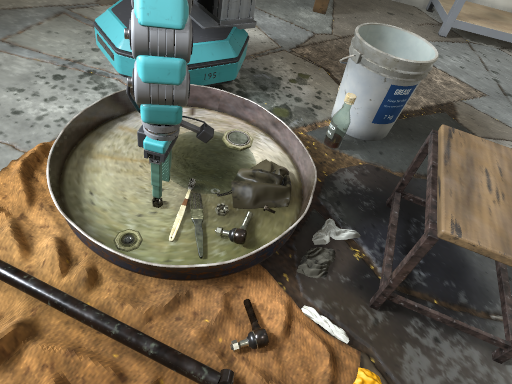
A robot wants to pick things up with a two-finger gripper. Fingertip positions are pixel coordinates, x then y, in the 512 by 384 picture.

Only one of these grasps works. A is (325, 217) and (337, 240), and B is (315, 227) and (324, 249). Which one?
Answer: A

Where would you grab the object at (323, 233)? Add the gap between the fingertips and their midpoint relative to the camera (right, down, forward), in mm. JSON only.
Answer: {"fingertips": [[325, 218], [338, 240]], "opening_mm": 67, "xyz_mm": [180, 88, 875]}

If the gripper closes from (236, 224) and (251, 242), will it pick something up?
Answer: Yes

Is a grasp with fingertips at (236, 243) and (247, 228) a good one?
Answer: No

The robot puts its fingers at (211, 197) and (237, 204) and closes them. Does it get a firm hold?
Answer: No

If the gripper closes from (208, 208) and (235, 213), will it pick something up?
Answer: Yes

